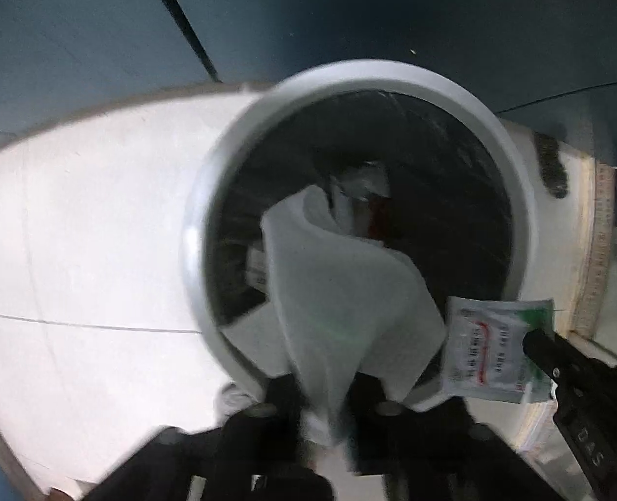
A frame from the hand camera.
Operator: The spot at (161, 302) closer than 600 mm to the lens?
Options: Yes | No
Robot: Yes
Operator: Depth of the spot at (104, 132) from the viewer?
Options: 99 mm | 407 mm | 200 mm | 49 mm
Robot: 407 mm
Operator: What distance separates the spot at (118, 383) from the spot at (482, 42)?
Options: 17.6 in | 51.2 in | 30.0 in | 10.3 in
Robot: 30.0 in
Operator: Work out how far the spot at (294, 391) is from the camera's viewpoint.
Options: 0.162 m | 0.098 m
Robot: 0.098 m
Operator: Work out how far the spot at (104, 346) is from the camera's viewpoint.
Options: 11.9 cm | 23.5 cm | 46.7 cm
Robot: 46.7 cm
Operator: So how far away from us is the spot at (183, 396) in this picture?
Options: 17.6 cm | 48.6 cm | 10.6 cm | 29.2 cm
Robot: 48.6 cm
